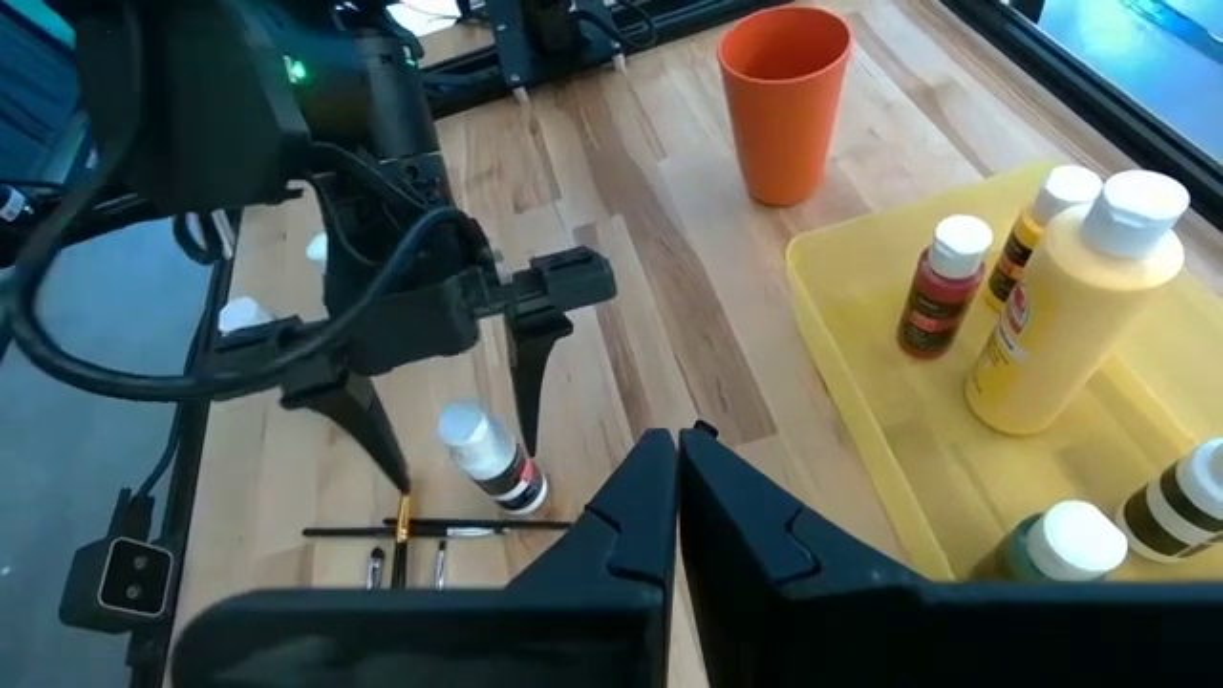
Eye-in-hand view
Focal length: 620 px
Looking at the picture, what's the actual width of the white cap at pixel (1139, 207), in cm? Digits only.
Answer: 2.7
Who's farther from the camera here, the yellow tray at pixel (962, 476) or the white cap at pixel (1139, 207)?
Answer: yellow tray
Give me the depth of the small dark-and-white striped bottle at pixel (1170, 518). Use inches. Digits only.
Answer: 10.9
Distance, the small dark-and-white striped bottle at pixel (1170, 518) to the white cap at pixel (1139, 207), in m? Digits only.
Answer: 0.148
